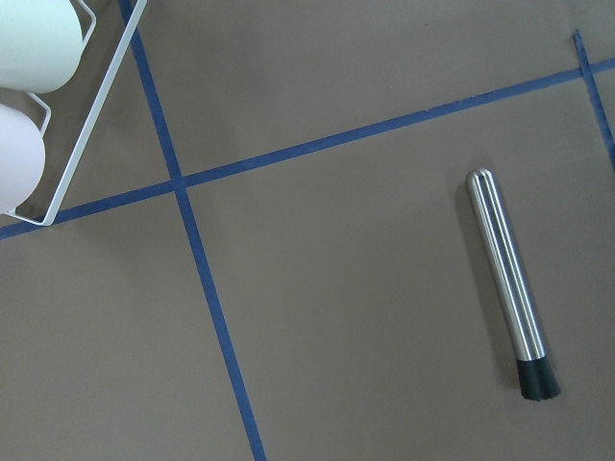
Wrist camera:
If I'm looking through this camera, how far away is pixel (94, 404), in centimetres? Estimated at 37.5 cm.
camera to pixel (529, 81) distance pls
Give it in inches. 16.7 in or so.
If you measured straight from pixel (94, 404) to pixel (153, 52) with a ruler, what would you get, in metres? My estimate is 0.306 m.
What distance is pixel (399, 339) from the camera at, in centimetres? That's 40.3 cm.
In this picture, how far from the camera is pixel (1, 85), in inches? Depth: 11.1 in.
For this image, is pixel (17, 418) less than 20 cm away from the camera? nope
